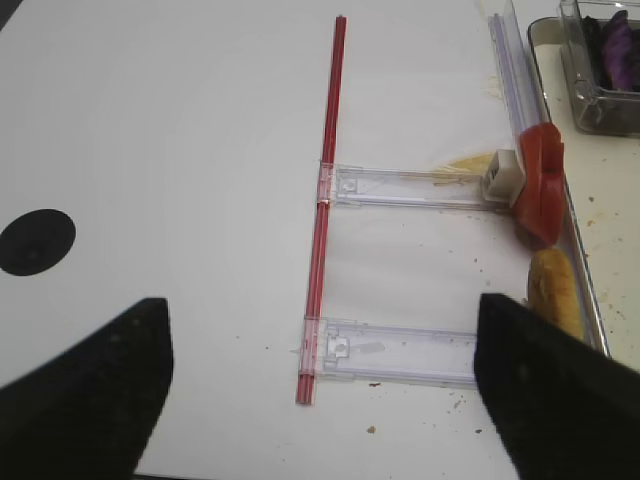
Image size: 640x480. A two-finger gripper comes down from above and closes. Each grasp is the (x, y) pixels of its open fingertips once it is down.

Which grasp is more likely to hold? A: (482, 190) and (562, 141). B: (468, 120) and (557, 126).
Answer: A

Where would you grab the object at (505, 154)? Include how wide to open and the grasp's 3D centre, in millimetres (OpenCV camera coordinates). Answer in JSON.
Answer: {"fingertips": [[480, 189], [576, 179]], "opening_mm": 71, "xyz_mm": [151, -23, 358]}

